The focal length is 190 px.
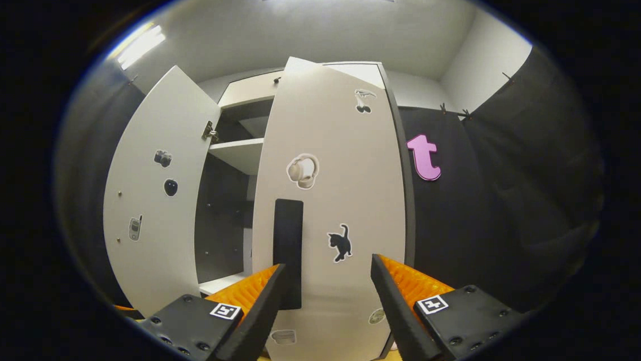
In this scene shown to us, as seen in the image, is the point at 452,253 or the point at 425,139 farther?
the point at 425,139

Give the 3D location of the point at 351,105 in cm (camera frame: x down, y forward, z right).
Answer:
(-17.3, 33.7, 6.2)

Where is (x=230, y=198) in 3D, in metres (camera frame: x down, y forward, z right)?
(0.067, 0.548, -0.302)

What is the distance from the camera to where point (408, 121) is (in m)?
0.888

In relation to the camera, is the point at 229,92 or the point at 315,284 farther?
the point at 229,92

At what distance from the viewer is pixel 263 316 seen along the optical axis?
71mm

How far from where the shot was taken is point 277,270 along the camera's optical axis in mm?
130

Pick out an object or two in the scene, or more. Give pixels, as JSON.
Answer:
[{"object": "black handle", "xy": [288, 253]}]

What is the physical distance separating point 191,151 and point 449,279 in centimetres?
116.7

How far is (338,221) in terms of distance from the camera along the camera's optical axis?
0.263 meters

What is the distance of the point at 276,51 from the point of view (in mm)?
1371

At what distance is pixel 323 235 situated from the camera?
25.1 centimetres

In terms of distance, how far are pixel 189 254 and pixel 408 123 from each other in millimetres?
1142

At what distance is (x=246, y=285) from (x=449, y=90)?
2.505m

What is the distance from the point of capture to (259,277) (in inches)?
4.48

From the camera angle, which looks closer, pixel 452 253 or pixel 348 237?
pixel 348 237

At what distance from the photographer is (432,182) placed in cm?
74.9

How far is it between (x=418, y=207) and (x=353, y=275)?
0.621 metres
